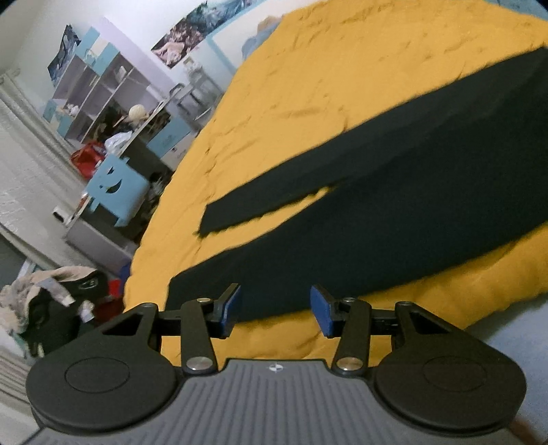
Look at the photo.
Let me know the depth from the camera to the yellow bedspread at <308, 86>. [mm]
678
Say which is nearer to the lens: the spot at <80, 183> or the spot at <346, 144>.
spot at <346, 144>
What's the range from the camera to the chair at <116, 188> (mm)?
1615
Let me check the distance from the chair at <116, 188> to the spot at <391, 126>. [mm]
1840
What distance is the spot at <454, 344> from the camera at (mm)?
58
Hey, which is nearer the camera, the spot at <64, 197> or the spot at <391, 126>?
spot at <391, 126>
